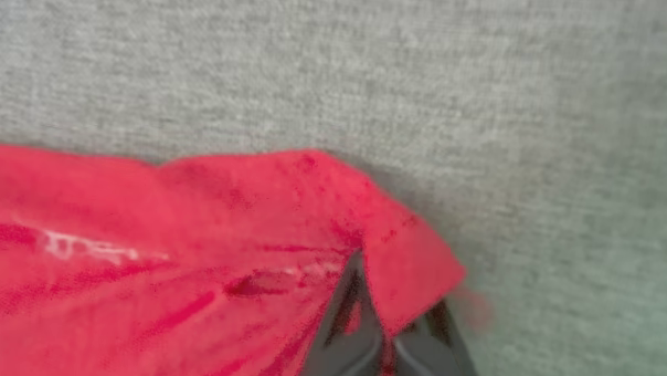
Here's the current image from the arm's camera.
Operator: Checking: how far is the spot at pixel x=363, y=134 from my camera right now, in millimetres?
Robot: 89mm
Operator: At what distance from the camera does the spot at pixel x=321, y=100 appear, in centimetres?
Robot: 9.2cm
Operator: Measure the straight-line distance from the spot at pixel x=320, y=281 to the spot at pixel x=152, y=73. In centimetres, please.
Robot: 4.9cm
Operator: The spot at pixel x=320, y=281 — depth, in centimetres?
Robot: 9.3cm
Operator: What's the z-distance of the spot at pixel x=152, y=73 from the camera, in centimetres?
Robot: 10.2cm
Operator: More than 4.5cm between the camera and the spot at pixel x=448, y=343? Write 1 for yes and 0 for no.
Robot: 1
